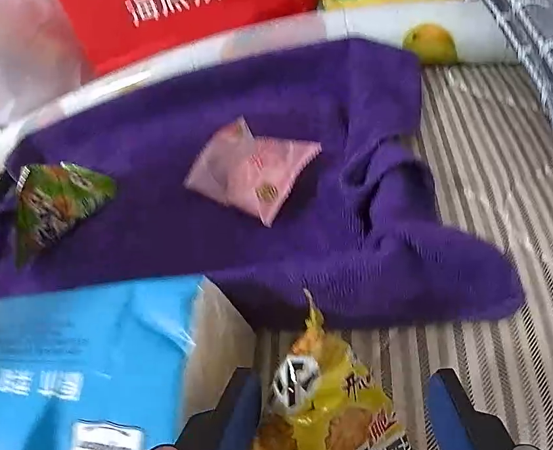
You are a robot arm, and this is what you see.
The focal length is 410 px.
Question: What depth does the camera see the purple cloth at (246, 212) at? Report lengths in cm. Answer in a sentence.
Answer: Judging by eye, the purple cloth at (246, 212) is 22.2 centimetres from the camera.

Question: Can you tell how far the pink packet at (253, 173) is from the camera? Report lengths in cm. Answer in a sentence.
Answer: In camera coordinates, the pink packet at (253, 173) has a depth of 21.8 centimetres.

Question: Length of the straight line joining the purple cloth at (246, 212) and the blue bag at (69, 377)? Report lengths in cm. Answer in a sentence.
Answer: The straight-line distance between the purple cloth at (246, 212) and the blue bag at (69, 377) is 13.0 centimetres.

Question: Guess how far the green triangular snack packet at (56, 199) is from the lens. Report lengths in cm. Answer in a sentence.
Answer: In this image, the depth of the green triangular snack packet at (56, 199) is roughly 25.0 centimetres.

